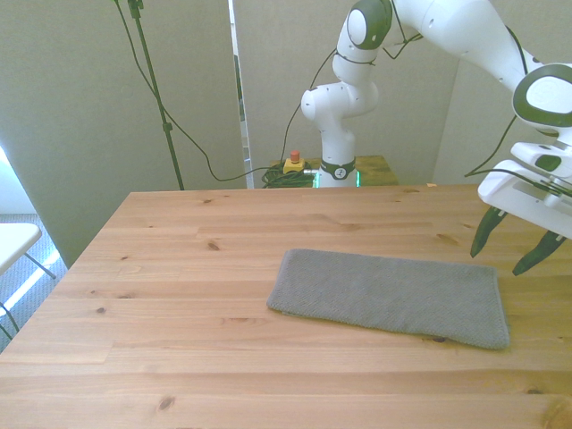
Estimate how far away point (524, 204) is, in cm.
55.5
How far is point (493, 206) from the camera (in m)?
0.584
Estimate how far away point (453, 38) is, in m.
0.633
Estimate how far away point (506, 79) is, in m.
0.662
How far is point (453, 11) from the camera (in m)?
0.610
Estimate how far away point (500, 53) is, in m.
0.651
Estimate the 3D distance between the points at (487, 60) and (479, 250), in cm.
36.3
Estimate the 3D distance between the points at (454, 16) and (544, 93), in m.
0.211
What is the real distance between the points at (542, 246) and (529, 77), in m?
0.276
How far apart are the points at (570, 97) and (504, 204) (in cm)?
17.1
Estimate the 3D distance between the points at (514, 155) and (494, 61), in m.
0.228
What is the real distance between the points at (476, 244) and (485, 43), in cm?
36.7
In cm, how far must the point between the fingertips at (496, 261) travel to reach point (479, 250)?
4.7
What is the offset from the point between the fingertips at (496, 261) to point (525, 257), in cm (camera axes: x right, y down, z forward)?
4.7, -0.7, -0.7
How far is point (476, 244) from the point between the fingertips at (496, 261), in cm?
5.3
